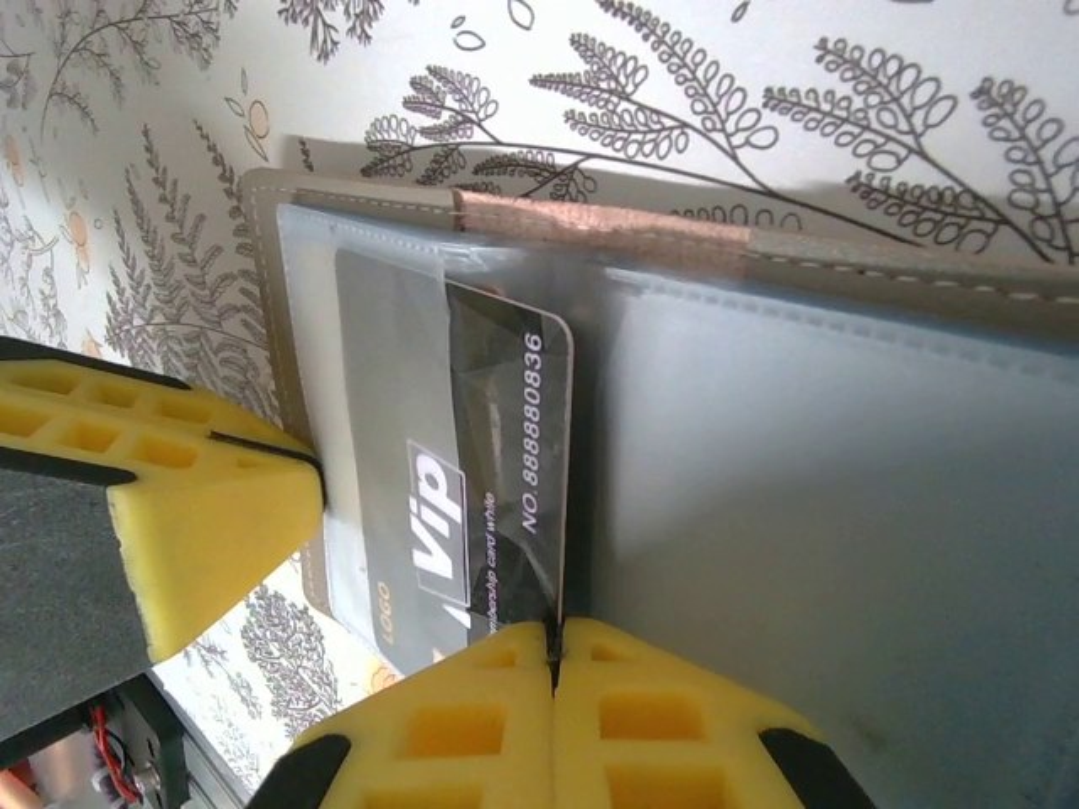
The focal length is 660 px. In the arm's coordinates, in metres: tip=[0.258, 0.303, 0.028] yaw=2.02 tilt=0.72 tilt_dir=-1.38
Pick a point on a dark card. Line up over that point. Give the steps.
Dark card: at (456, 489)
Spot straight below the gripper: (580, 633)
Gap right in the image: about -0.019 m
Gap up in the image: about 0.020 m
Image right, in the arm's axes = (cos(yaw), sin(yaw)) = (cos(2.02), sin(2.02)) = (-0.434, 0.901)
Image up, in the arm's axes = (-sin(yaw), cos(yaw)) = (-0.901, -0.434)
Move = gap right * image right + gap up * image up = -0.019 * (-0.434, 0.901) + 0.020 * (-0.901, -0.434) = (-0.010, -0.026) m
New position = tip + move = (0.258, 0.303) + (-0.010, -0.026) = (0.248, 0.277) m
Distance to move = sqrt((-0.010)^2 + (-0.026)^2) = 0.028 m
Lined up to begin with (within 0.02 m)? 0.028 >= 0.02, so no
